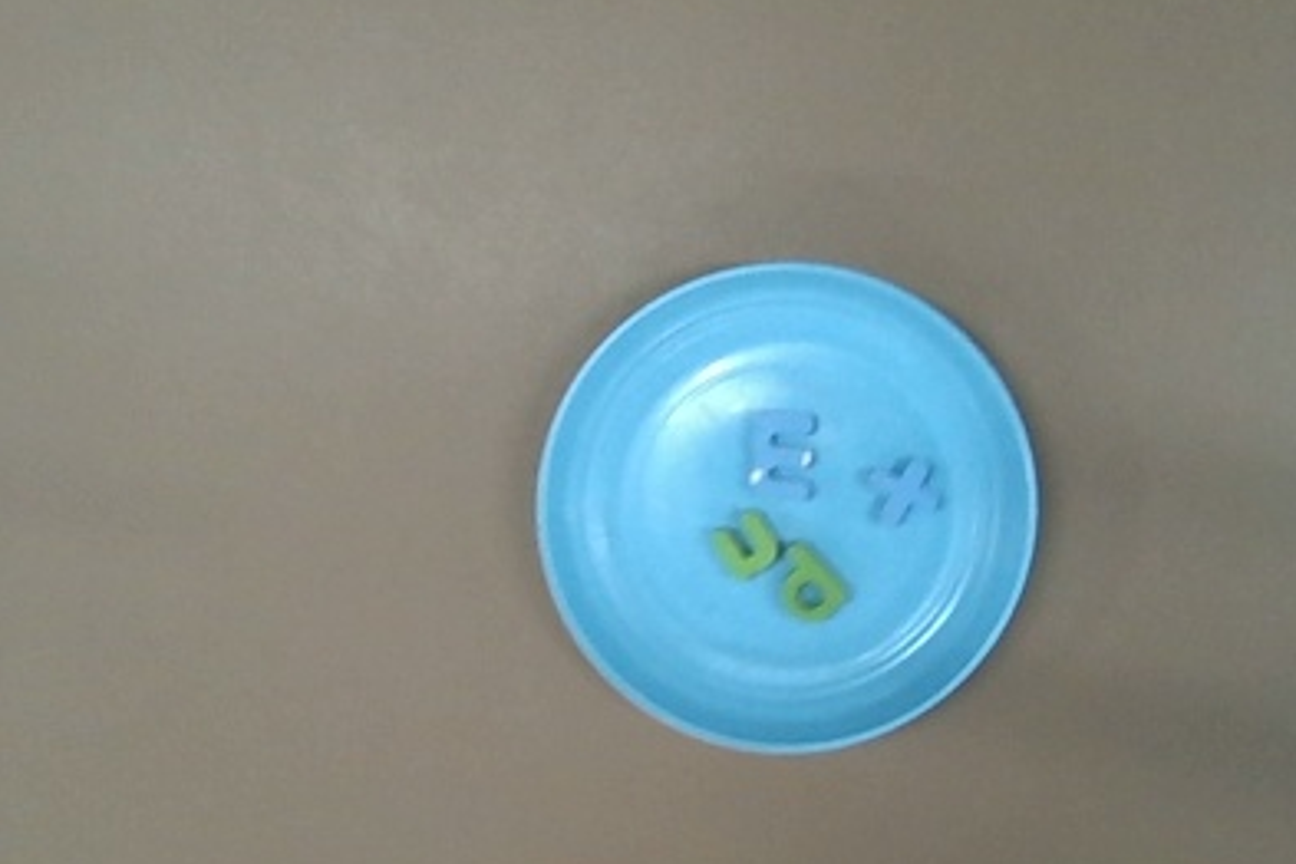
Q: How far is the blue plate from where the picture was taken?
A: 536 millimeters
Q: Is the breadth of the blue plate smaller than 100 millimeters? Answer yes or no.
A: No
